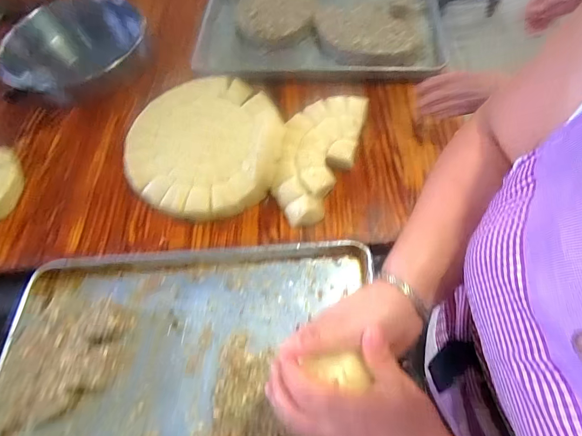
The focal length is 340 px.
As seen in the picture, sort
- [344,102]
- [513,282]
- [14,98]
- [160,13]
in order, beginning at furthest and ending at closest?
[160,13]
[14,98]
[344,102]
[513,282]

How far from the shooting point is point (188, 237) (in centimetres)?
69.5

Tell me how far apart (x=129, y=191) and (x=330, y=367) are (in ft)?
1.914

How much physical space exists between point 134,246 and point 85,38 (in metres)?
0.639

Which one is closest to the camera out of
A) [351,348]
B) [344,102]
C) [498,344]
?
[498,344]

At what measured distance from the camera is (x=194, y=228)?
0.697 meters

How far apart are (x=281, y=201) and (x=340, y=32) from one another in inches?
18.74

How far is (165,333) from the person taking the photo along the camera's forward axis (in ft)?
2.142

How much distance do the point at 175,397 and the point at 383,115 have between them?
2.181ft

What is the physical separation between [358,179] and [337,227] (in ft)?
0.378

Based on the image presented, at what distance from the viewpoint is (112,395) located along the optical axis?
2.045 ft

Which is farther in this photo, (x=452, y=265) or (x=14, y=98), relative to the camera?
(x=14, y=98)

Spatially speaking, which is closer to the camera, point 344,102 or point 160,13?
point 344,102

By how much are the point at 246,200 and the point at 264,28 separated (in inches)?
18.65

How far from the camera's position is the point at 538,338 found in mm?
195

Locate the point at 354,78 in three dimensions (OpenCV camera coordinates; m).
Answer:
(0.151, -0.330, 0.766)

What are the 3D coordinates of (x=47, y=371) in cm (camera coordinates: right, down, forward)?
(-36.5, 22.9, 59.8)

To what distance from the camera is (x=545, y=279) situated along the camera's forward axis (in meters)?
0.188

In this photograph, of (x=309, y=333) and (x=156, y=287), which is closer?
(x=309, y=333)

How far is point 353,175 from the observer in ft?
2.254

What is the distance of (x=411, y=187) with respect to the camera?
674 millimetres

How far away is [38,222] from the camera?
72.4cm

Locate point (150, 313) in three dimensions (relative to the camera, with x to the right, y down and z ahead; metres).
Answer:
(-0.245, 0.166, 0.667)
